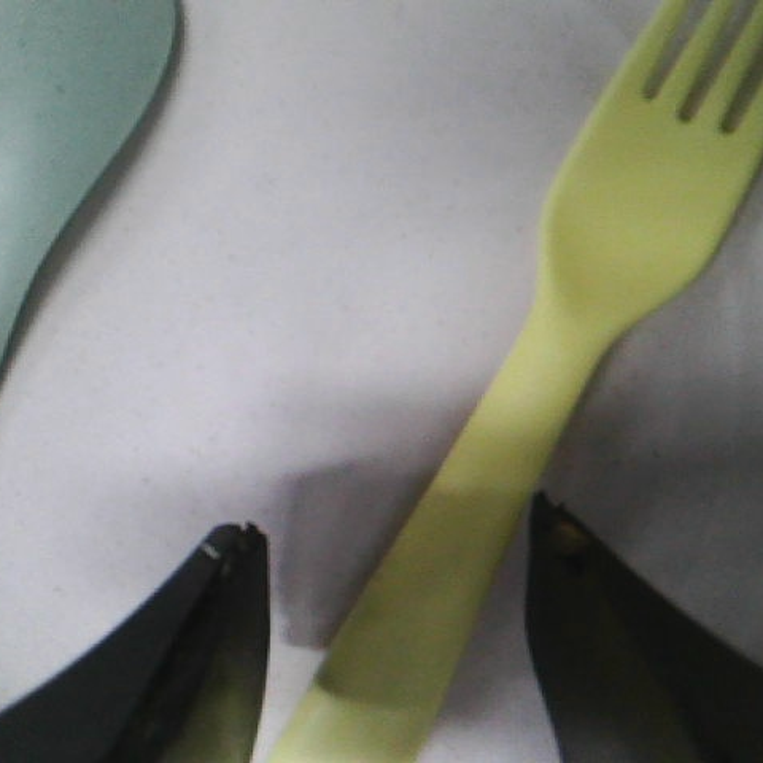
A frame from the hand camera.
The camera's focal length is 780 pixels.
Which horizontal and vertical shift centers the end effector on the grey-green spoon @ (53, 80)? Roughly is fine.
=> 6 cm left and 7 cm up
How far must the jaws travel forward to reach the level of the grey-green spoon @ (53, 80)? Roughly is fine.
=> 4 cm
Give the lateral move that would center the gripper on the pale-yellow plastic fork @ (654, 182). Roughly is fine.
=> 4 cm right
Give the along-axis distance from the fingertip plane to the pale-yellow plastic fork @ (654, 182). Roughly is fine.
=> 2 cm
Wrist camera view: which way, up or down, to aim the gripper at the pale-yellow plastic fork @ (654, 182)?
=> Up
